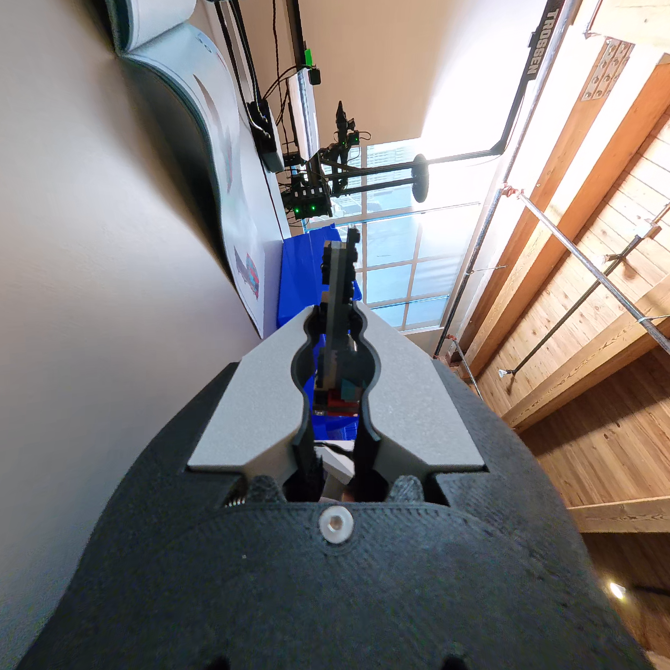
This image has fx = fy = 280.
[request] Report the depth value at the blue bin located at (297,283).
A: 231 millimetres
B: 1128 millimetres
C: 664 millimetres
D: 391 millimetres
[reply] D
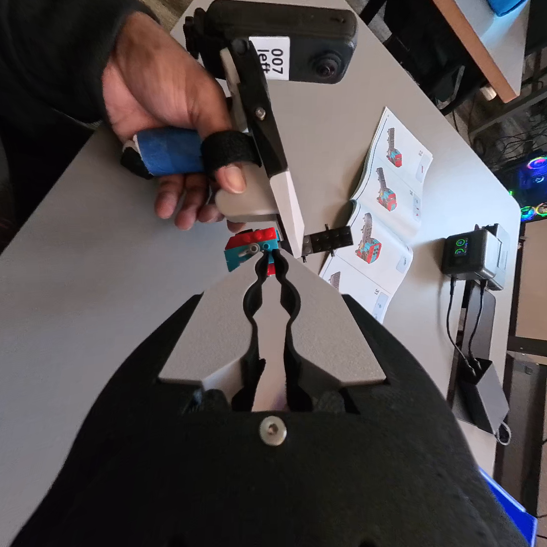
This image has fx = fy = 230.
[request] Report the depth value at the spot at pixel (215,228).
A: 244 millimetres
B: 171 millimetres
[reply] A
